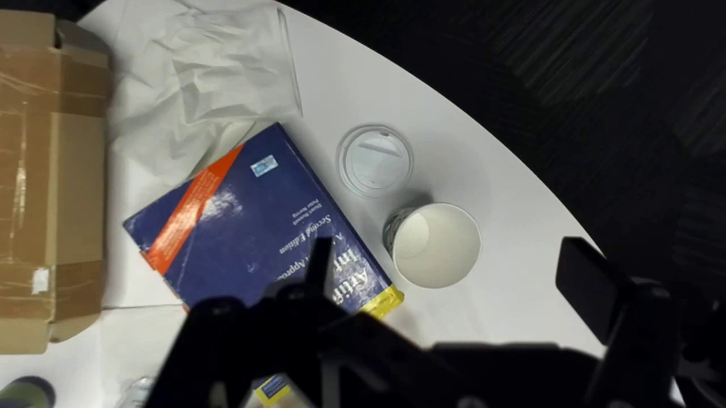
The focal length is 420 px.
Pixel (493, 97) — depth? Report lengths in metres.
1.390
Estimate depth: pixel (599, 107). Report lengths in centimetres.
147.7
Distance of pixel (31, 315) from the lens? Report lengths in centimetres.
37.6
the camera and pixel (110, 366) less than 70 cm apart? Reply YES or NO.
YES
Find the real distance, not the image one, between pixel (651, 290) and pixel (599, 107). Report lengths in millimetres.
1597
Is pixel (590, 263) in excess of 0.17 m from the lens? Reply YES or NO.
NO
